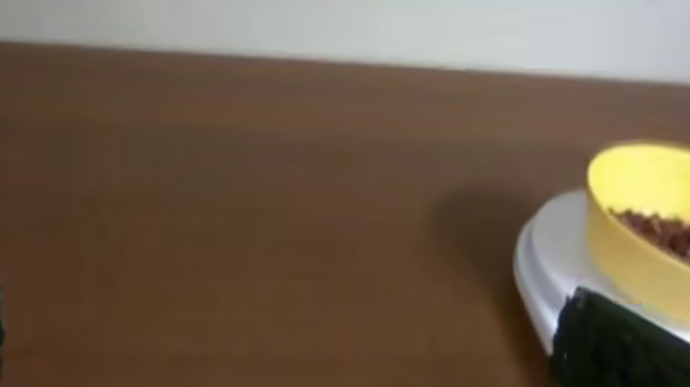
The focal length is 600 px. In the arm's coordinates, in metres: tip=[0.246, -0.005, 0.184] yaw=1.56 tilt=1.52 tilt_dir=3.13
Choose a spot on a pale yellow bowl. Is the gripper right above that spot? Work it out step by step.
Pale yellow bowl: pixel (666, 179)
Where the gripper would land: below the picture
Gap right in the picture ≈ 0.245 m
Gap up in the picture ≈ 0.239 m
Picture right, in the arm's axes = (cos(yaw), sin(yaw)) = (cos(1.56), sin(1.56)) = (0.011, 1.000)
Picture up, in the arm's axes = (-sin(yaw), cos(yaw)) = (-1.000, 0.011)
Move = gap right · picture right + gap up · picture up = 0.245 · (0.011, 1.000) + 0.239 · (-1.000, 0.011) = (-0.236, 0.248) m
Target = tip + move = (0.246, -0.005) + (-0.236, 0.248) = (0.010, 0.243) m
Length of the move = √((-0.236)² + 0.248²) = 0.342 m
Lined up (within 0.02 m)? 0.342 ≥ 0.02, so no
